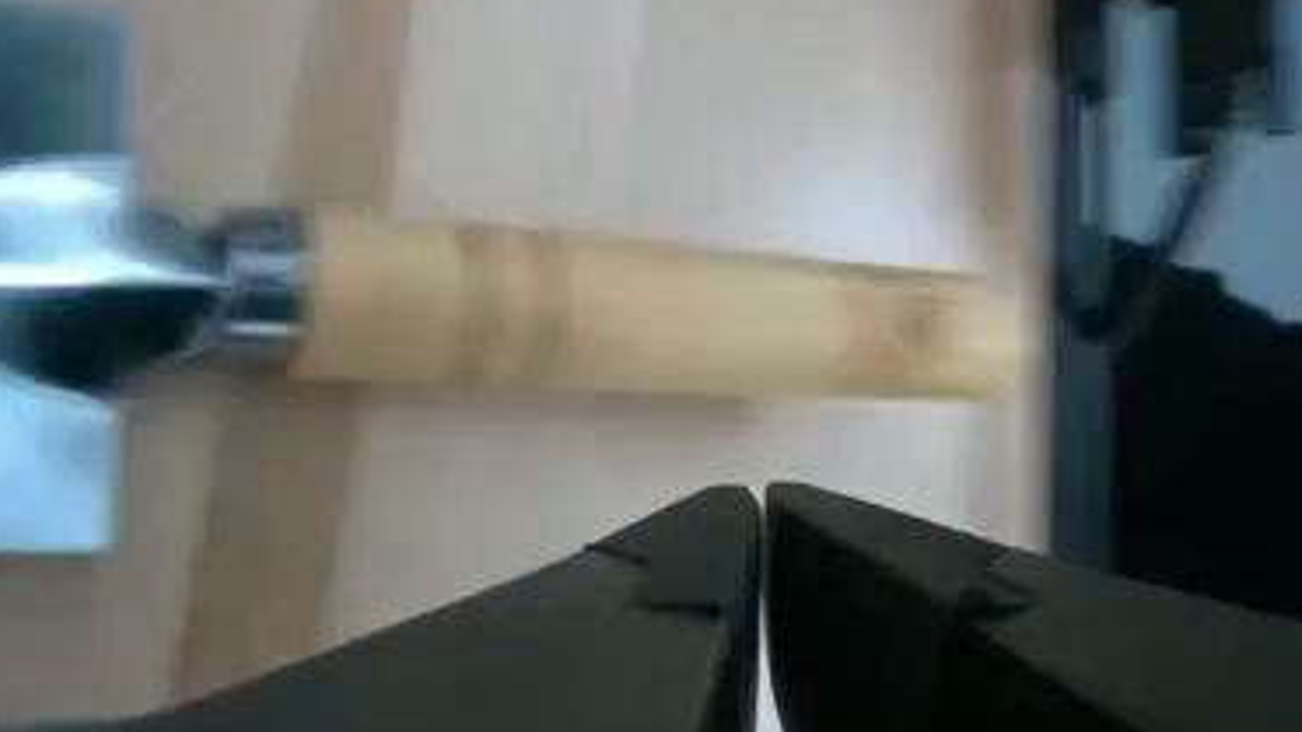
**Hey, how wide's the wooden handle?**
~1.5 cm.

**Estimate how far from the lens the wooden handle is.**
~10.9 cm.

